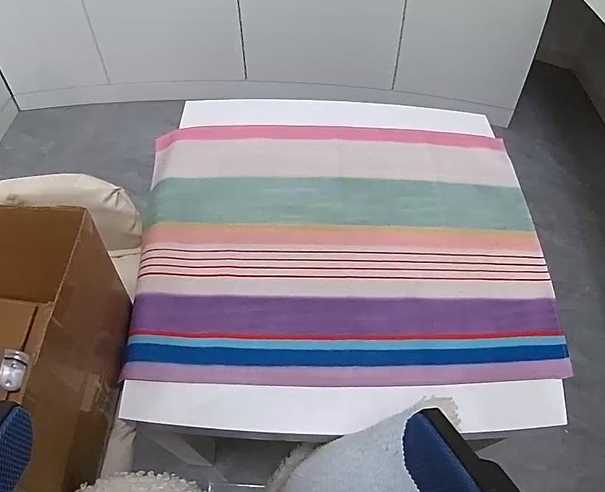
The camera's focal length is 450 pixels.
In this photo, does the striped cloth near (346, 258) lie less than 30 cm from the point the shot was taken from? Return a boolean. false
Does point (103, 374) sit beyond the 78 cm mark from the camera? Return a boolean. false
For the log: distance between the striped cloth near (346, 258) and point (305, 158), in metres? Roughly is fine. Around 0.18 m, point to point.
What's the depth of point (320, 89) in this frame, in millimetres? Approximately 1404 mm.
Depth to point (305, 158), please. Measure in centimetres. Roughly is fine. It's 68 cm away.
